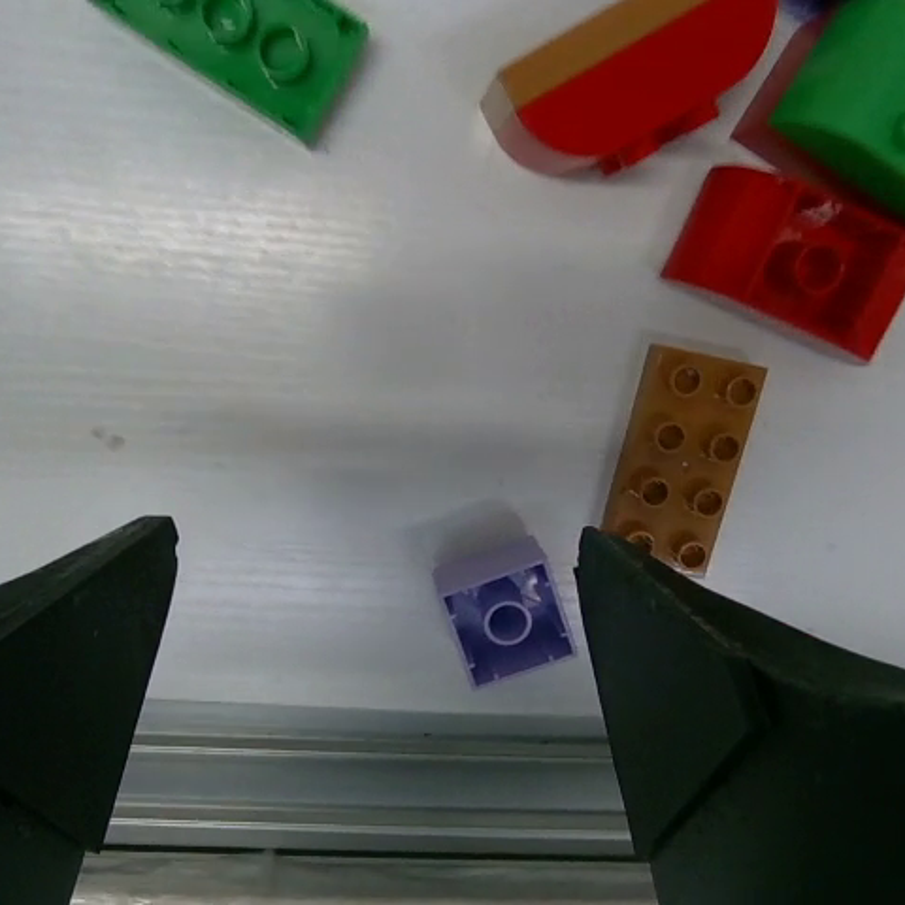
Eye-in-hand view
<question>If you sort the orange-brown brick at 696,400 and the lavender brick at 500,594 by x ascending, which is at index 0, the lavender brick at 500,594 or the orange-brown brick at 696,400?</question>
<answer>the lavender brick</answer>
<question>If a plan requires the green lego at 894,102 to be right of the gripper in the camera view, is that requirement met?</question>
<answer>yes</answer>
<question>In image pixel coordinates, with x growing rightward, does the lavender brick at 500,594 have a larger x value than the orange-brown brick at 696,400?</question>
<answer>no</answer>
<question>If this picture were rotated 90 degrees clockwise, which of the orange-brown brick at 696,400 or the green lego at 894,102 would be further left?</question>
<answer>the orange-brown brick</answer>
